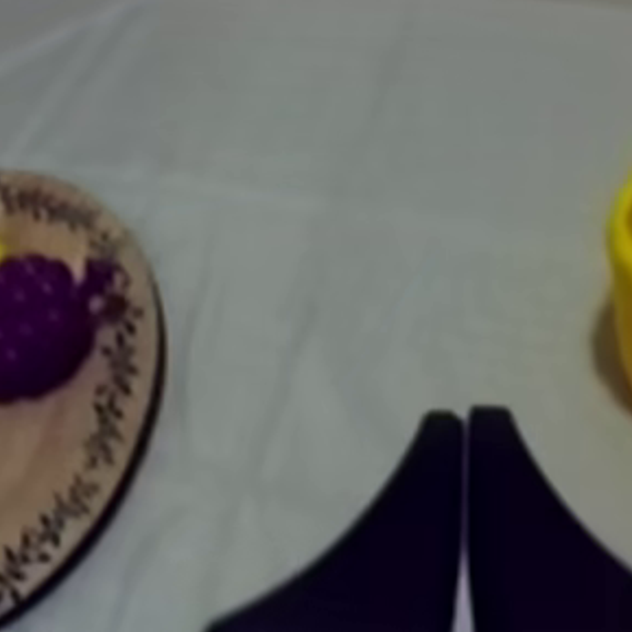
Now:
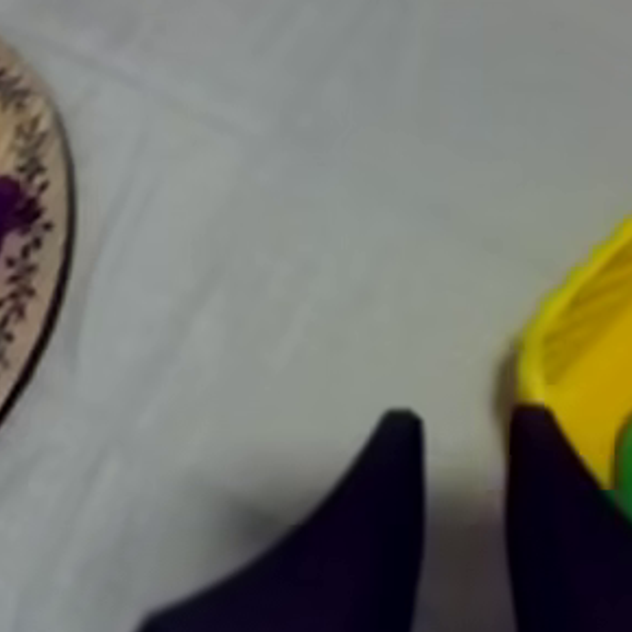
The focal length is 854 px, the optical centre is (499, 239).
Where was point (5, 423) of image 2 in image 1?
[128, 498]
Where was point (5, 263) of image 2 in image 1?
[101, 353]
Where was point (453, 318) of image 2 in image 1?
[537, 306]
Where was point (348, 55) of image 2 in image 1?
[376, 131]
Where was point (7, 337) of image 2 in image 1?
[117, 414]
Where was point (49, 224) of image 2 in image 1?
[138, 310]
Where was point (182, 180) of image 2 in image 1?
[255, 256]
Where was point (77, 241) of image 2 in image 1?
[168, 324]
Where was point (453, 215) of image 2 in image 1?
[509, 227]
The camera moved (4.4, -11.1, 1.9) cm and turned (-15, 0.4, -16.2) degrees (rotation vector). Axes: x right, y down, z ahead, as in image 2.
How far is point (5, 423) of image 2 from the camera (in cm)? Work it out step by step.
In image 1: (128, 498)
Lens distortion: too large to triangulate
Depth by eye ≈ 33.7 cm
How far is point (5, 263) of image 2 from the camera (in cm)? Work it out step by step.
In image 1: (101, 353)
Lens distortion: too large to triangulate
Depth by eye ≈ 35.6 cm
